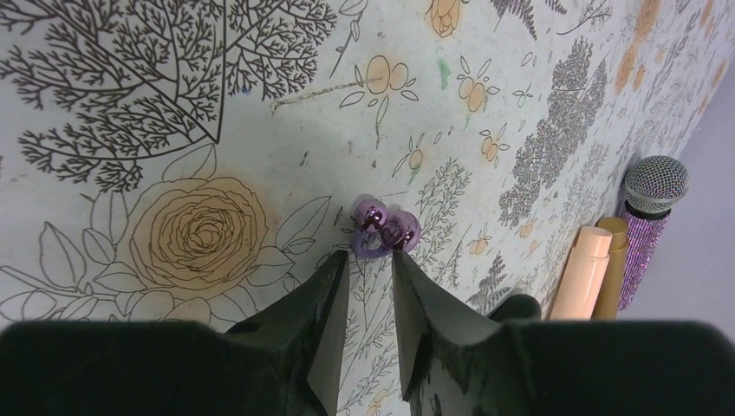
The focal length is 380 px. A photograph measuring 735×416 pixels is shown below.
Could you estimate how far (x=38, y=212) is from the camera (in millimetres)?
82

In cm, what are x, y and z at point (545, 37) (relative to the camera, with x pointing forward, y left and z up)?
(18.9, -8.9, 8.9)

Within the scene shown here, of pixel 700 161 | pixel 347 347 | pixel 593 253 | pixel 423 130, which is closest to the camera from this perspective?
pixel 423 130

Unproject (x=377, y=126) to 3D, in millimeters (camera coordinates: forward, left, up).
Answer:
(138, -2, 32)

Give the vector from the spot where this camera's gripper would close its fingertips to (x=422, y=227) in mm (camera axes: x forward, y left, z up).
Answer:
(31, -25, 11)

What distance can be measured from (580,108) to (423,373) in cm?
24.0

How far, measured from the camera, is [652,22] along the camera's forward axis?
0.275 meters

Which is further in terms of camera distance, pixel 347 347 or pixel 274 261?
pixel 347 347

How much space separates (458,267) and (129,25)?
7.34 inches

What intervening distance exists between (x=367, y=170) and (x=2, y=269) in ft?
0.343

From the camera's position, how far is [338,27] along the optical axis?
11.3 cm

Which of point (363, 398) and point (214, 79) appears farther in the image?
point (363, 398)

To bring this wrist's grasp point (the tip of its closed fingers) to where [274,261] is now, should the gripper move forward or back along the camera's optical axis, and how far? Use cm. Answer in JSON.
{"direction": "back", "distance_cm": 1.9}

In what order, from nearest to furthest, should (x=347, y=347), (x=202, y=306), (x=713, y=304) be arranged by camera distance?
(x=202, y=306) → (x=347, y=347) → (x=713, y=304)

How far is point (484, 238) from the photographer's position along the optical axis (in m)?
0.227

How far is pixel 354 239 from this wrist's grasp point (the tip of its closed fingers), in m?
0.009

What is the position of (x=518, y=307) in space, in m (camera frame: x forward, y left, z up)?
(0.277, -0.109, -0.070)

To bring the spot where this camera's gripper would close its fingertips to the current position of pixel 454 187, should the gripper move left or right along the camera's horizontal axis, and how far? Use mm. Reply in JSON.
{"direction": "right", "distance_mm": 42}

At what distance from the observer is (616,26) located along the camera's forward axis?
0.238 m

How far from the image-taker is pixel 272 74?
10.5 cm

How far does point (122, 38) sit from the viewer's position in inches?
3.18

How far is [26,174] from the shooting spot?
7.9 centimetres

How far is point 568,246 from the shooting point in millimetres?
342

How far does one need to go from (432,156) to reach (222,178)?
92mm

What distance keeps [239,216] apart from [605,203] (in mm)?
374

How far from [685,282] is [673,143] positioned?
192 millimetres

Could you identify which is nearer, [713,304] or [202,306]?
[202,306]
